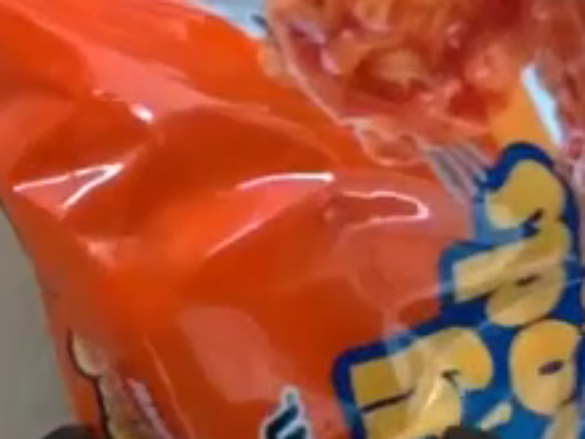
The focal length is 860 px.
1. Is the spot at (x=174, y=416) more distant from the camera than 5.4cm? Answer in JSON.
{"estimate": true}
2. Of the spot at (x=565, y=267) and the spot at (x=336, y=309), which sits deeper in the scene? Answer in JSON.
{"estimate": "spot at (x=565, y=267)"}
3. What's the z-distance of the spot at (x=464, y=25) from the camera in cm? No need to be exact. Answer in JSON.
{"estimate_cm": 12}
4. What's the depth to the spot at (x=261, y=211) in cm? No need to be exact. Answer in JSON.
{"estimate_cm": 9}
